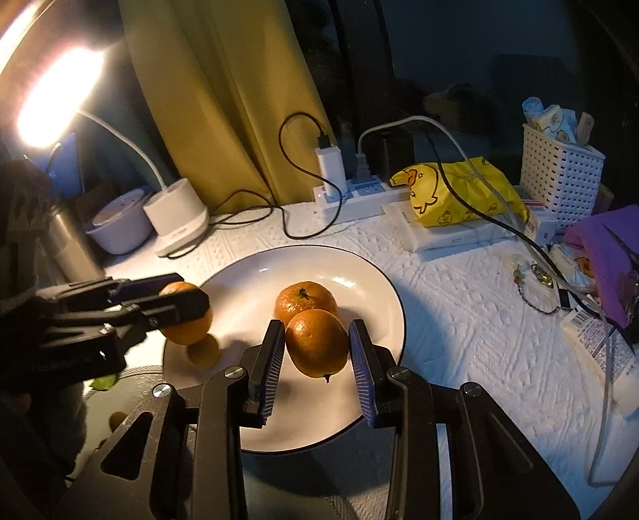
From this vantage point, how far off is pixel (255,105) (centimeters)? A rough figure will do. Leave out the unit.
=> 27
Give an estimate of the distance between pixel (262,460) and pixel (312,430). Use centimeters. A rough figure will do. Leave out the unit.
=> 4
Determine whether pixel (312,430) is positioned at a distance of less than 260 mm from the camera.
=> yes
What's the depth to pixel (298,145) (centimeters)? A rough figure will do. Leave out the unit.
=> 30
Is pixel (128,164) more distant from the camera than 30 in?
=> no
